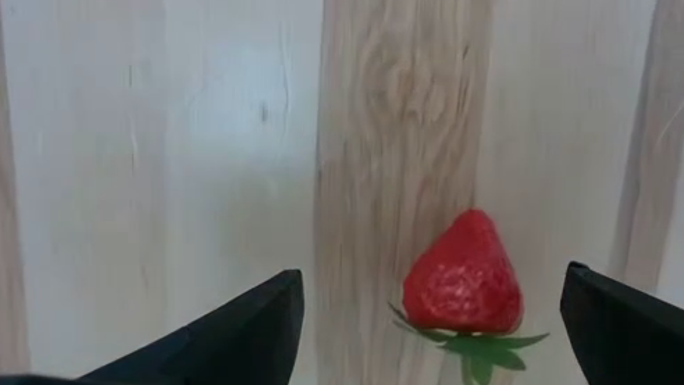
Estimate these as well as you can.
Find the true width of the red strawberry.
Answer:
Just about 2.6 cm.
